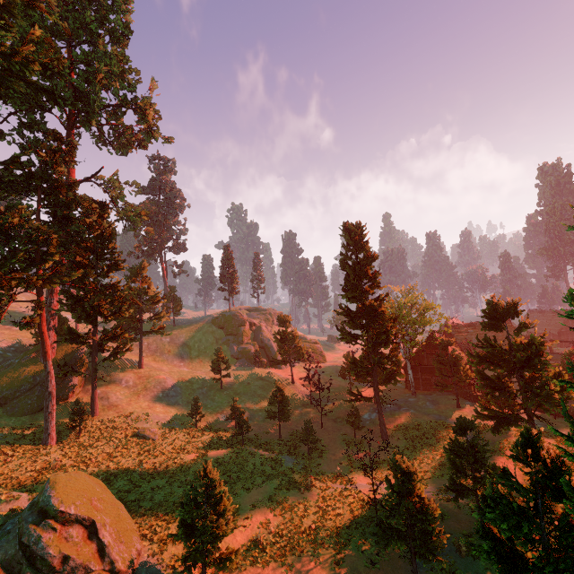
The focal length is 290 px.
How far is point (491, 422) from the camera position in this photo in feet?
102

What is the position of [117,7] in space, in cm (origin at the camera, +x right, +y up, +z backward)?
(-2093, 3459, -3553)

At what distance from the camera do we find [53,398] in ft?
84.1

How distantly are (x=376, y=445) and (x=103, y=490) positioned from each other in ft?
83.6

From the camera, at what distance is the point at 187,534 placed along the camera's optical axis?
14.5 meters

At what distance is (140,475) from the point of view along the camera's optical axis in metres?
21.8

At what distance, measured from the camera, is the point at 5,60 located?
23078mm

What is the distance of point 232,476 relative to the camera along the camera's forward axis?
2372cm

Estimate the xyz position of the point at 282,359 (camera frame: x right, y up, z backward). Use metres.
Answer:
(-0.70, -12.44, -49.44)

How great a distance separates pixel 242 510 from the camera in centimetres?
2033

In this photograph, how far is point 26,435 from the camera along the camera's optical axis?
26312 mm

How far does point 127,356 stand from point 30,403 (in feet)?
60.8

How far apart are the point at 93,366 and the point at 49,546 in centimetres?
2283

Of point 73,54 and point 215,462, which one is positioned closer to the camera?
point 215,462

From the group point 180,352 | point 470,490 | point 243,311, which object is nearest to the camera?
point 470,490

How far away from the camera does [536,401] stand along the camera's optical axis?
23.6 m

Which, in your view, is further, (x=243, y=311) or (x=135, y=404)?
(x=243, y=311)

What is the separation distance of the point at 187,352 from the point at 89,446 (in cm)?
2817

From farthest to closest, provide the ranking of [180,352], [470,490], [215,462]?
[180,352]
[215,462]
[470,490]

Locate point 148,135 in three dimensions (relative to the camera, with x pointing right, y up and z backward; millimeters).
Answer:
(-18332, 19993, -37969)

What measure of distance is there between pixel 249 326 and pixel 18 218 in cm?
4481

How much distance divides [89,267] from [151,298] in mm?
14380
